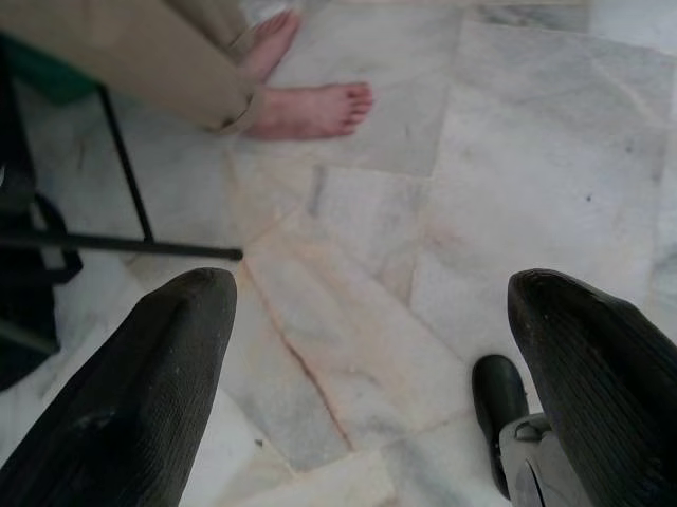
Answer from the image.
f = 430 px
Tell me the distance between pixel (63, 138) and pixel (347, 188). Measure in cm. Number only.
64.6
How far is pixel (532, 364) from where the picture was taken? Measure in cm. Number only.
9.1
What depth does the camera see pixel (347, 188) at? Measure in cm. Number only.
74.5
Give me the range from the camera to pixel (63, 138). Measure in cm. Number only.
91.5
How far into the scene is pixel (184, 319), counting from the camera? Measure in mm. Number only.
72
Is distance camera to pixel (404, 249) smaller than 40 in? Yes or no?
yes
